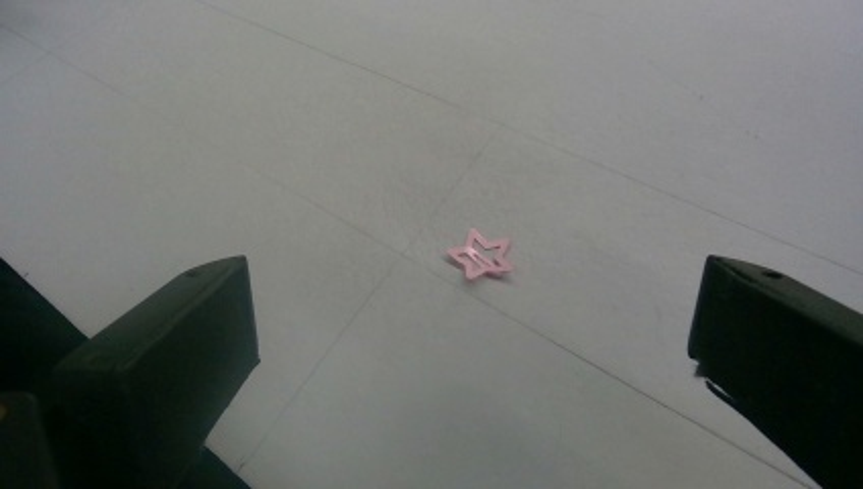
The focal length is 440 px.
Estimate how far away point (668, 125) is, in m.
0.23
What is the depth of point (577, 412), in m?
0.17
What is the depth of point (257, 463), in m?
0.17
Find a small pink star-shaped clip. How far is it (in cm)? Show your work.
Location: (481, 265)
Opposite edges: (450, 255), (505, 250)
Size in the image = √((505 − 450)² + (255 − 250)²) = 55 px
Actual size ≈ 2.5 cm
Distance = focal length × actual size / size in the image = 440 × 2.5 / 55 = 20.0 cm
